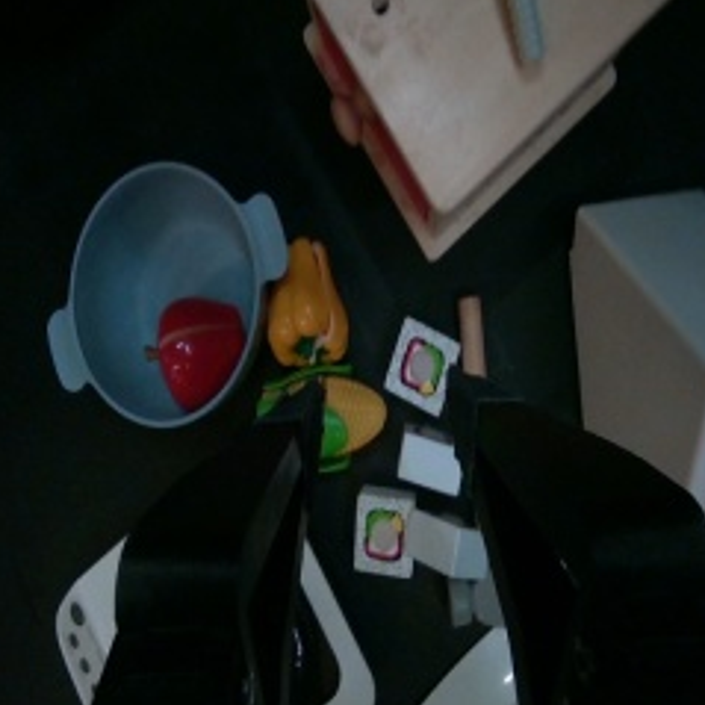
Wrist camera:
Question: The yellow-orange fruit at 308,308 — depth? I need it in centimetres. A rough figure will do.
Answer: 27 cm

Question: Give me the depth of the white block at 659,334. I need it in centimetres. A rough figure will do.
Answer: 21 cm

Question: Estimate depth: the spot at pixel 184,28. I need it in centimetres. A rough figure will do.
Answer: 33 cm

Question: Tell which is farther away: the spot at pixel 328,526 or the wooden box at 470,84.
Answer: the spot at pixel 328,526

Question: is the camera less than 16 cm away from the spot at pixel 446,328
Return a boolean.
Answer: false

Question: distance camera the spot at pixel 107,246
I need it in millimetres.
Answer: 294 mm

